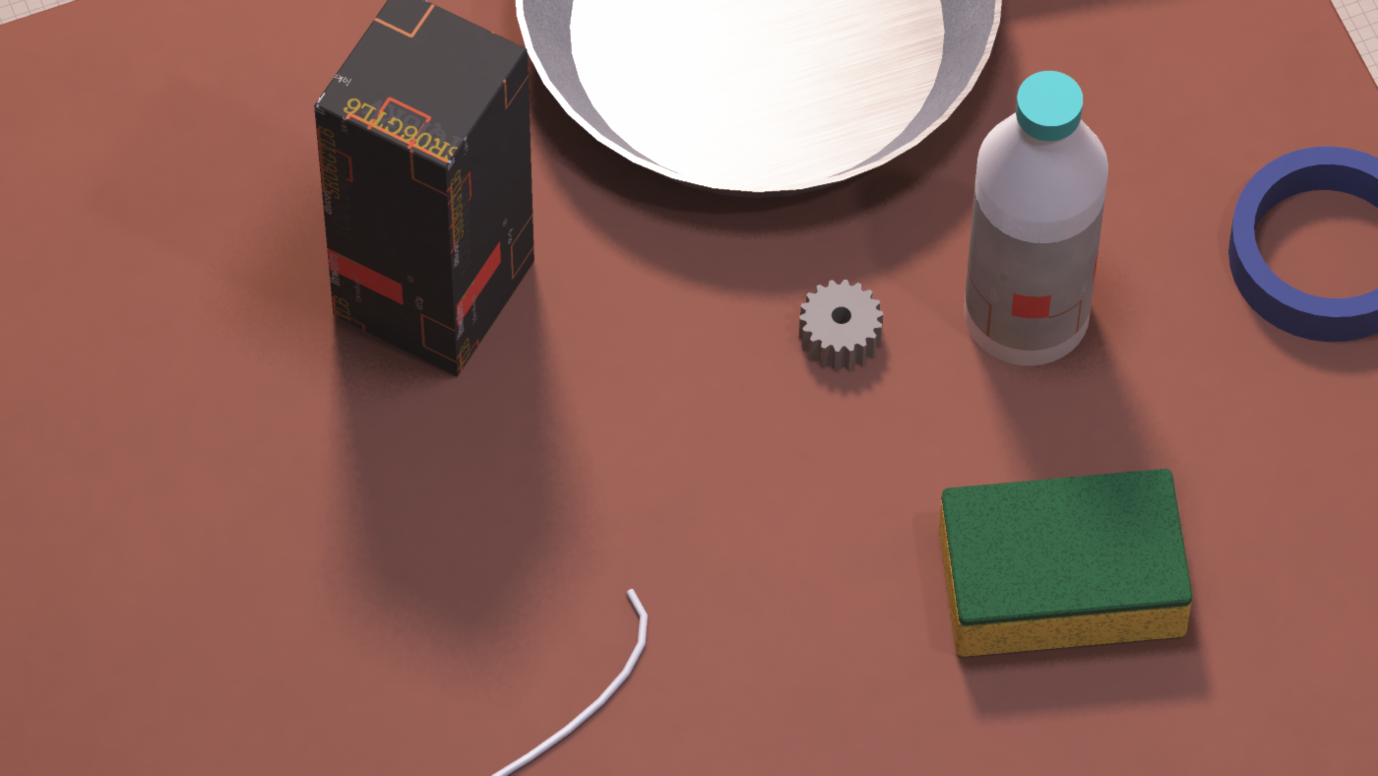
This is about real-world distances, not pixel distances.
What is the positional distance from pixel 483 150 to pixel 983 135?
1.016 feet

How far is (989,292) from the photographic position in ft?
9.25

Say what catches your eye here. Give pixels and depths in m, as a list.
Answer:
- box [426,180]: 2.709 m
- bottle [1035,226]: 2.749 m

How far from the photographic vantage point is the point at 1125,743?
9.060 ft

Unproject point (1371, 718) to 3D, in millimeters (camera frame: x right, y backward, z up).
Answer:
(319, -2769, -154)

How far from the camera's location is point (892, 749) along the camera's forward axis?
275.9 cm

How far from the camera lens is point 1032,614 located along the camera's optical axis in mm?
2752

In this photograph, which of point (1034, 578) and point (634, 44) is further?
point (634, 44)

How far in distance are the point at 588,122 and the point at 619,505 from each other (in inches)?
7.62

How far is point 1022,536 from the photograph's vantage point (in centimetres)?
277.2

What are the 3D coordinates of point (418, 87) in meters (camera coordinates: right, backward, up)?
(-0.123, -2.711, 0.137)

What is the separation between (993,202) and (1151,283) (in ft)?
0.53

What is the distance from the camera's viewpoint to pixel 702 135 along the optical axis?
2.92 metres

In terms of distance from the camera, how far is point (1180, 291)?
9.457 ft

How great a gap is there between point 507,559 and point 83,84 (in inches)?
13.43

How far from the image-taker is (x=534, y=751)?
275.3 centimetres
